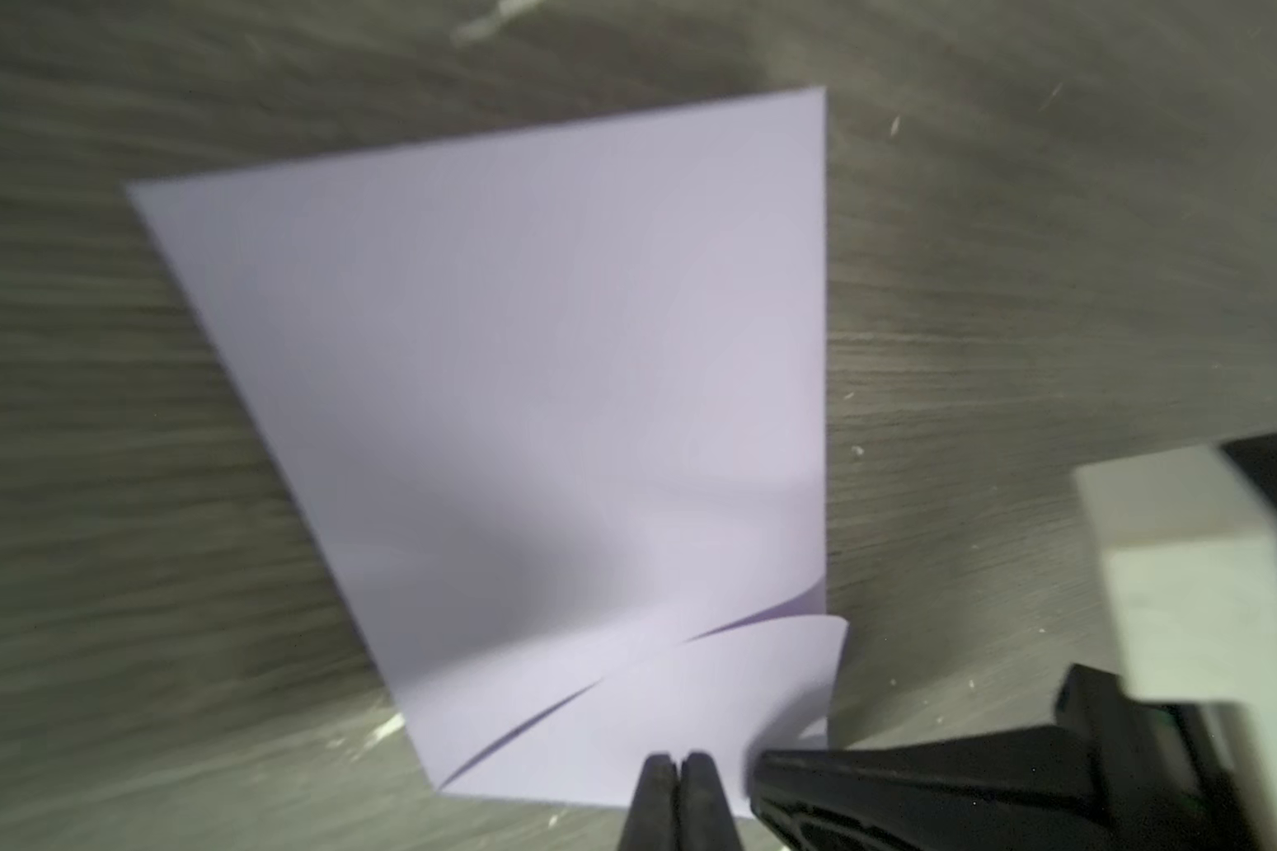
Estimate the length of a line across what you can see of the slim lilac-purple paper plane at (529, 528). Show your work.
Physical span ≈ 12.7 cm
Endpoints: (475, 136), (568, 801)
Span in the image = sqrt((568 - 475)^2 + (801 - 136)^2) = 671 px
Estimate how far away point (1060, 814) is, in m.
0.109
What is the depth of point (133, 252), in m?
0.070
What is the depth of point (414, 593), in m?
0.099
